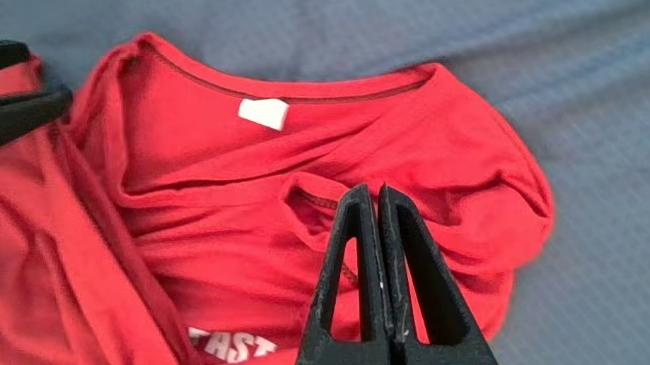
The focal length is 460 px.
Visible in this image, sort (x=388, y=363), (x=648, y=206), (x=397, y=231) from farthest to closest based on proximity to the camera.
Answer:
(x=648, y=206), (x=397, y=231), (x=388, y=363)

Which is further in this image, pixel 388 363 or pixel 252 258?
pixel 252 258

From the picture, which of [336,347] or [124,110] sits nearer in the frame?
[336,347]

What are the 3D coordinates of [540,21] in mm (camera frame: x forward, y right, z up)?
(254, 121, 91)

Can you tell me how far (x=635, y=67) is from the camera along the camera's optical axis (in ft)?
0.811

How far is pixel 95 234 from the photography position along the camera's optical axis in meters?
0.270

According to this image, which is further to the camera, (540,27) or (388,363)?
(540,27)

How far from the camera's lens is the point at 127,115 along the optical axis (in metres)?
0.283

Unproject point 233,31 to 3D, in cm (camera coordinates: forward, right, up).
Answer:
(29.0, -5.7, 9.5)

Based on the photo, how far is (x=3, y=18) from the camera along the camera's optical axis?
1.091 feet

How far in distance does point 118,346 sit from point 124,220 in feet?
0.244

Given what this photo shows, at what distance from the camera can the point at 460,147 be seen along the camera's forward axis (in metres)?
0.250

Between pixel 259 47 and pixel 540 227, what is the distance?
0.192 m

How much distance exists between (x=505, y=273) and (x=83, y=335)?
0.253 metres

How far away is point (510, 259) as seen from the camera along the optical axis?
0.758 feet

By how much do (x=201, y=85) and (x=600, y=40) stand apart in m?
0.231

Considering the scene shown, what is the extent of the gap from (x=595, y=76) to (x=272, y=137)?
18.7 centimetres

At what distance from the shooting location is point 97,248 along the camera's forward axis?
0.270 meters

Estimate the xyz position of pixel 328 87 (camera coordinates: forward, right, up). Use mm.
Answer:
(269, 2, 55)

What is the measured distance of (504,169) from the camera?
0.244 metres

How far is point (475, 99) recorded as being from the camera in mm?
251

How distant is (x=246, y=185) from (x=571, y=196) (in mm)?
188

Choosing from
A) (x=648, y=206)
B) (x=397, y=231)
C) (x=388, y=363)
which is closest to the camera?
(x=388, y=363)
